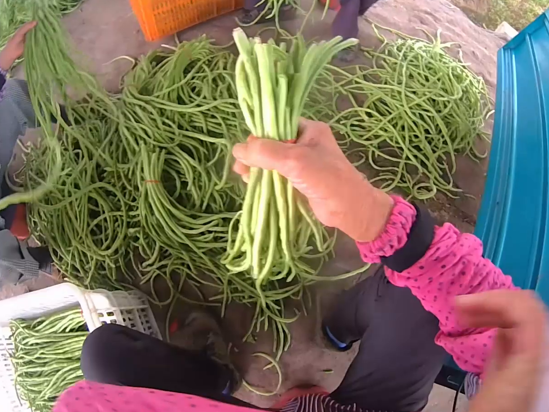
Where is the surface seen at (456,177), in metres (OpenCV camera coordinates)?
(0.623, -0.093, 0.815)

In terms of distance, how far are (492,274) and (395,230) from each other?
0.120 m

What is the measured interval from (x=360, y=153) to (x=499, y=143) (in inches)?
17.14

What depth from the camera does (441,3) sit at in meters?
1.190

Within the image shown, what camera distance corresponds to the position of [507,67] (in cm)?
55.8

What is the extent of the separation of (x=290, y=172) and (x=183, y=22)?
102.0cm

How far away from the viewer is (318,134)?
23.4cm

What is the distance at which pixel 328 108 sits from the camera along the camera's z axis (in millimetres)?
858

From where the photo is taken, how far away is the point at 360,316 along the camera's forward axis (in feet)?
1.386

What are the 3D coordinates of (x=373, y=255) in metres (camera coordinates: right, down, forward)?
(0.083, 0.043, 0.227)

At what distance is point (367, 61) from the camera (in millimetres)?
911

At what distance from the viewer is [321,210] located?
0.230 m

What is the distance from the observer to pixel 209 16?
0.910m

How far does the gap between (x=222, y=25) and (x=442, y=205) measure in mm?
1047

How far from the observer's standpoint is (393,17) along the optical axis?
1.020 metres

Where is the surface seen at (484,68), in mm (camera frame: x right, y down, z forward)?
(1032, -689, 981)

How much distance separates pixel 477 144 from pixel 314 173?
97.8 centimetres

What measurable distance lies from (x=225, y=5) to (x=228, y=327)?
1114mm
